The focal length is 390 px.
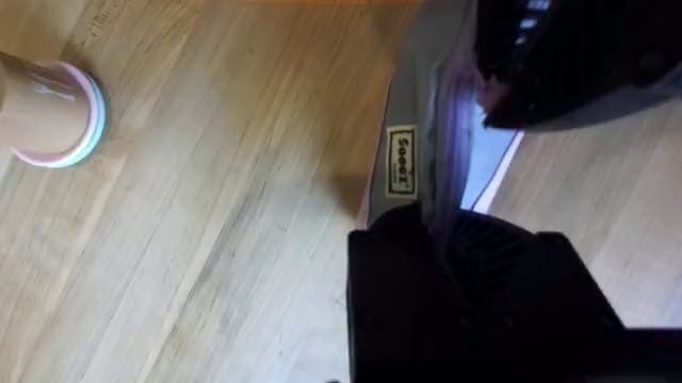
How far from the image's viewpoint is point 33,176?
1.000 feet

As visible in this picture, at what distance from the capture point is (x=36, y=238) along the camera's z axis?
303 millimetres

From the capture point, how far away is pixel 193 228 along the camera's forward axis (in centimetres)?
28.4

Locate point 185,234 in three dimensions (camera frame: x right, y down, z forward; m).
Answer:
(-0.111, 0.029, 0.285)

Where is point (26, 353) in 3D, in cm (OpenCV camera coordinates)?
(-24.2, 12.3, 30.1)

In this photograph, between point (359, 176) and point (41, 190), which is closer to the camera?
point (359, 176)

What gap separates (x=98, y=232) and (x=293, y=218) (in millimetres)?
153

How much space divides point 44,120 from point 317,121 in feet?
0.584

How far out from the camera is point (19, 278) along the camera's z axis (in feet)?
0.997

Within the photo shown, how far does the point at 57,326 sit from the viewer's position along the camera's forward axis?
0.977 ft

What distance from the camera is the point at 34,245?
303 mm

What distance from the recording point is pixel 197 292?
0.282 m

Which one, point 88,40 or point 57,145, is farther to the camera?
point 88,40

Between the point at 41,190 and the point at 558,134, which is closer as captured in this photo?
the point at 558,134

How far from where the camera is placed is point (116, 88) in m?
0.297

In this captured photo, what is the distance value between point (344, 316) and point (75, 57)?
11.27 inches

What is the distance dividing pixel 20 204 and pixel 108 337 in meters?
0.127
